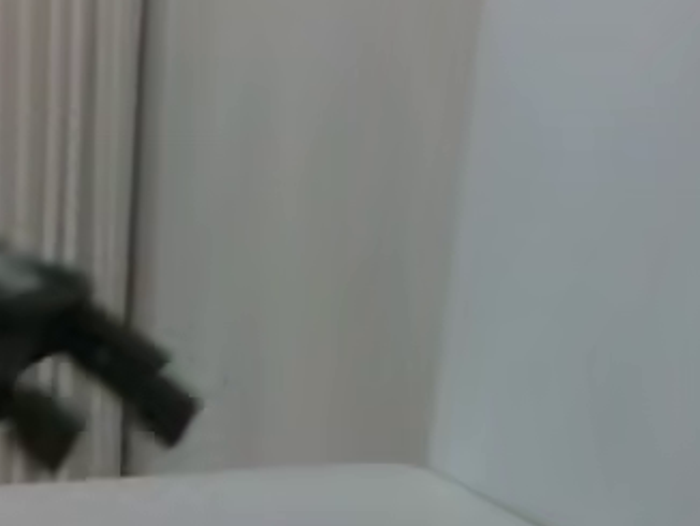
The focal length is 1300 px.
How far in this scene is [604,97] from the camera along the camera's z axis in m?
0.76

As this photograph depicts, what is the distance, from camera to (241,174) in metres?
1.45

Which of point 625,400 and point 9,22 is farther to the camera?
point 9,22

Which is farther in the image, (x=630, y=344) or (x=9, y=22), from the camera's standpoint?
(x=9, y=22)

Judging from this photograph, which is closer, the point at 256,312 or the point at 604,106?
the point at 604,106

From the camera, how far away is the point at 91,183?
5.487 feet

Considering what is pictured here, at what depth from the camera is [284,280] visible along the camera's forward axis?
134.9cm

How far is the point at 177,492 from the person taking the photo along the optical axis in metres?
0.80

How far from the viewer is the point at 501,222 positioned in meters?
0.84

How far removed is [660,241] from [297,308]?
64.9 cm

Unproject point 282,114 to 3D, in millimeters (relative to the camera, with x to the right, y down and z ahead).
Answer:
(-71, -154, 1360)

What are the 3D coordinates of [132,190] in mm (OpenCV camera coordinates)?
(-288, -97, 1711)

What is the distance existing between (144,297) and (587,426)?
1.07 meters

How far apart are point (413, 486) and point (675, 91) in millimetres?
306

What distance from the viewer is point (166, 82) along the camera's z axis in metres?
1.66

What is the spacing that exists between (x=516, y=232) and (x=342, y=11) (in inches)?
19.19

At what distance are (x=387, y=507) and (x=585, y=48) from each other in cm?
29.7

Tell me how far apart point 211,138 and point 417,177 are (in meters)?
0.46

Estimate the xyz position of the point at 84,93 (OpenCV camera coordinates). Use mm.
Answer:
(-336, -216, 1641)

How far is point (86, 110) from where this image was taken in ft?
5.41

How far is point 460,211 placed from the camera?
88.5 centimetres
